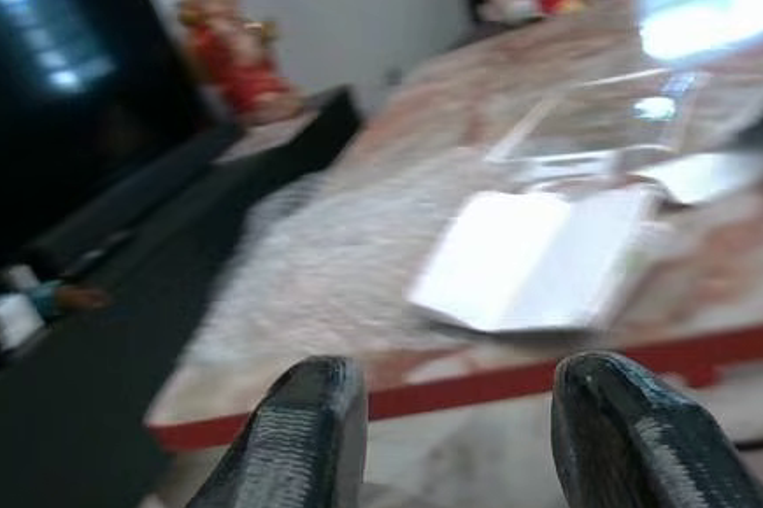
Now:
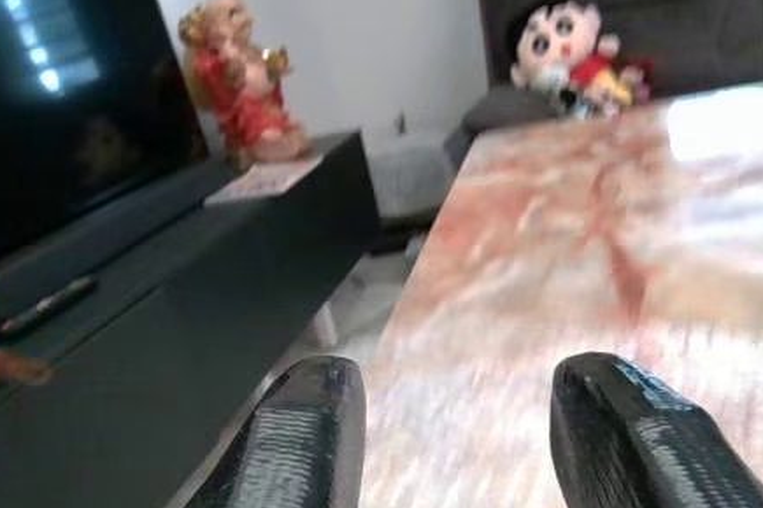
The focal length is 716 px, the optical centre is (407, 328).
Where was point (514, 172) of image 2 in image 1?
[428, 84]
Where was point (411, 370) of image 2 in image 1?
[321, 203]
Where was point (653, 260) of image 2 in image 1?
[487, 119]
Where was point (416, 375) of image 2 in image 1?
[323, 205]
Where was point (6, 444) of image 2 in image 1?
[80, 355]
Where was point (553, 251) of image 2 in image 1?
[430, 127]
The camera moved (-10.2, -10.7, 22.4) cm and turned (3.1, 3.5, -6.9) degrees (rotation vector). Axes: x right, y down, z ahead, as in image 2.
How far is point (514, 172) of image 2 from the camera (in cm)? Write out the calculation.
Same point in image 1: (428, 84)
Lens distortion: small
With the camera's turn undone = (428, 84) rotated by (-3.1, -3.5, 6.9) degrees = (411, 128)
Parallax in x = 411 - 514 = -103 px
Pixels from centre = 411 - 407 = 4 px
Depth = (focal length · move right - pixels from centre · move ahead) / parallax = (716 · (-10.2) - 4 · 22.4) / (-103) = (-7303.2 - 89.6) / (-103) = -7392.8 / (-103) = 71.8 cm
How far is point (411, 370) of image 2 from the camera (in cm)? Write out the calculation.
Same point in image 1: (321, 203)
Lens distortion: small
With the camera's turn undone = (321, 203) rotated by (-3.1, -3.5, 6.9) degrees = (291, 230)
Parallax in y = 230 - 370 = -140 px
Pixels from centre = 230 - 328 = -98 px
Depth = (focal length · move down - pixels from centre · move ahead) / parallax = (716 · (-10.7) - (-98) · 22.4) / (-140) = (-7661.2 - (-2195.2)) / (-140) = -5466 / (-140) = 39.0 cm
